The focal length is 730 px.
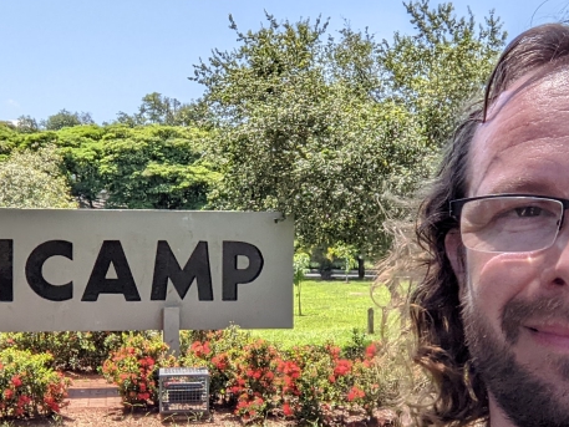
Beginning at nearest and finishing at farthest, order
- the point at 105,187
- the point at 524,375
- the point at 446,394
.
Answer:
the point at 524,375, the point at 446,394, the point at 105,187

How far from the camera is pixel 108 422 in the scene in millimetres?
8788

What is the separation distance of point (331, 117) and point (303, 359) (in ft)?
17.7

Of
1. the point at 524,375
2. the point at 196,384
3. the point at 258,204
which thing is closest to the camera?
the point at 524,375

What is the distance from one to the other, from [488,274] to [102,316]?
33.0 ft

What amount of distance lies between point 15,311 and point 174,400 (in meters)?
3.15

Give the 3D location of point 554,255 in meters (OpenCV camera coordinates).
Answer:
(0.51, 0.08, 1.38)

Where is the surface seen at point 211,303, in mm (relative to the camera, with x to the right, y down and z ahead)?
(-1142, 1392, 11187)

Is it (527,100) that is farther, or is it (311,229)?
(311,229)

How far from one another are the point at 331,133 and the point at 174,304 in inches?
170

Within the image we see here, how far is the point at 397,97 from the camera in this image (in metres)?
17.0

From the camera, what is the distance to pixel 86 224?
10.9 m

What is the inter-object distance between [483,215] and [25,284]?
33.4 ft

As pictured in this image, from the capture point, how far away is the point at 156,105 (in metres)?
65.0

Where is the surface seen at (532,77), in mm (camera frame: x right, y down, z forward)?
(540, -294, 1628)

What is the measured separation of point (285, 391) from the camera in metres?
8.93

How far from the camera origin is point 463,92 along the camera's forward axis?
43.6 ft

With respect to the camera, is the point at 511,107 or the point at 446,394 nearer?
the point at 511,107

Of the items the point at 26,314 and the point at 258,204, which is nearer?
the point at 26,314

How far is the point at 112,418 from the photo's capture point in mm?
8960

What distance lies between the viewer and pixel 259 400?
29.5ft

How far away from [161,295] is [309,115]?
460 centimetres

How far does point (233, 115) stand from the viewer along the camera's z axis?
17.2 metres
